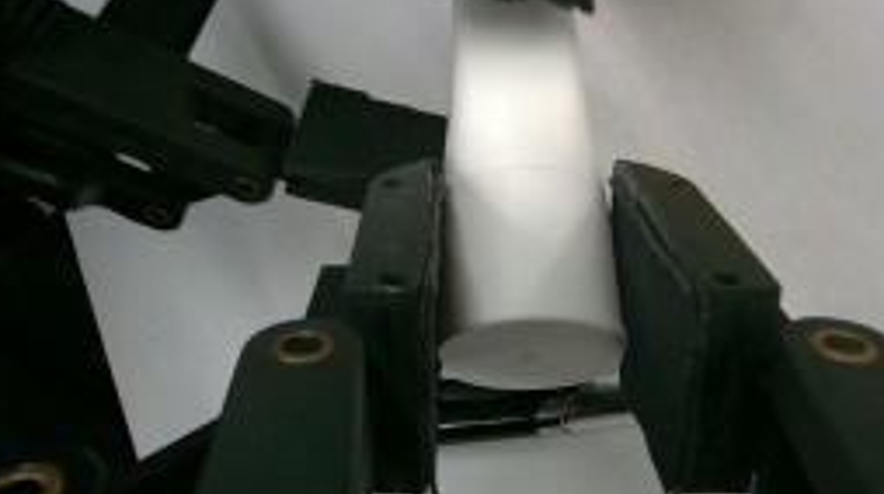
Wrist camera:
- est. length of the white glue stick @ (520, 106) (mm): 49
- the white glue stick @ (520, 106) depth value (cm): 8.9
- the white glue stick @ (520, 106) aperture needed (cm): 1.8
